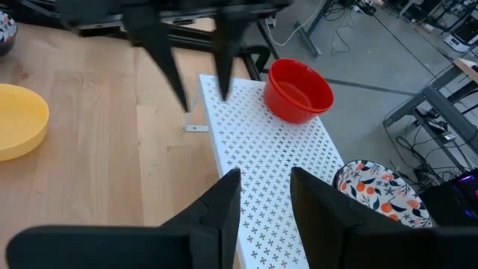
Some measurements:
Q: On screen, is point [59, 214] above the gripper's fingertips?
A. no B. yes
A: A. no
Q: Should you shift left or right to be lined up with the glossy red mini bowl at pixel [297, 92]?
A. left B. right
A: B. right
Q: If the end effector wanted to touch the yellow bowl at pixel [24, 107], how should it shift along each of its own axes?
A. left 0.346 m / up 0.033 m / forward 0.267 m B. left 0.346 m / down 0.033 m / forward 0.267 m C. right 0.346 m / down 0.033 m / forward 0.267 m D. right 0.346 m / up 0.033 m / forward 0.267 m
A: B. left 0.346 m / down 0.033 m / forward 0.267 m
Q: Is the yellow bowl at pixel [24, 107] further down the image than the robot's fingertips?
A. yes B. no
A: B. no
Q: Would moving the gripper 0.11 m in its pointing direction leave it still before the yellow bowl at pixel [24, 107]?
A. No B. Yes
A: B. Yes
